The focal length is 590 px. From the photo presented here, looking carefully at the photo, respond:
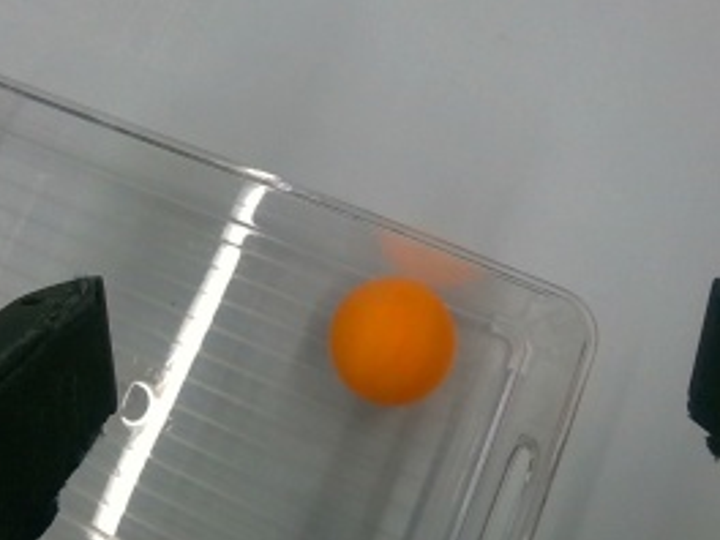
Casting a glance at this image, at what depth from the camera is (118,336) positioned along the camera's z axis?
0.757 feet

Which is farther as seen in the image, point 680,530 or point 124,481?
point 124,481

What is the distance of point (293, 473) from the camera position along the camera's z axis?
8.49 inches

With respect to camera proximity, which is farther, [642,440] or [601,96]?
[601,96]

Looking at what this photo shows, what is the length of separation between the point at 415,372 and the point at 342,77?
127 mm

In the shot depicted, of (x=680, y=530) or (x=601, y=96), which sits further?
(x=601, y=96)

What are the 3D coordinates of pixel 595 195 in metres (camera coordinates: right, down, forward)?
(0.088, -0.028, 0.221)

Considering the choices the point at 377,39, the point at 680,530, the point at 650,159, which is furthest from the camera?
the point at 377,39

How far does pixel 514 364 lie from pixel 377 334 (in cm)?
6.3

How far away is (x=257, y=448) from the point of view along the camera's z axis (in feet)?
0.716

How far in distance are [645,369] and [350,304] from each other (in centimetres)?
10.8

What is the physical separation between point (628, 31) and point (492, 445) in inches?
6.55

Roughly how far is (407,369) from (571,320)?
7.3 centimetres

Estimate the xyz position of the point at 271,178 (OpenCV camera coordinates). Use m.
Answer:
(-0.036, -0.037, 0.236)

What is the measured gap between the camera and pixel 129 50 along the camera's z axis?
254mm

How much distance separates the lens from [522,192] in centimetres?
22.4

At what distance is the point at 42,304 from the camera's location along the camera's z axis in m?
0.078

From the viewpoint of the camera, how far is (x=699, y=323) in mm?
210

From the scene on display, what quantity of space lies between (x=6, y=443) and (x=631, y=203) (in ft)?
0.697

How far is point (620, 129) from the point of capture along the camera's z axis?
223 mm

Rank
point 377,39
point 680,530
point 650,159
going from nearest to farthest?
1. point 680,530
2. point 650,159
3. point 377,39

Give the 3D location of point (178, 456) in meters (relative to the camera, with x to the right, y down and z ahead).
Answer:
(-0.068, 0.070, 0.221)

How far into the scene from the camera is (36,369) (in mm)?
68
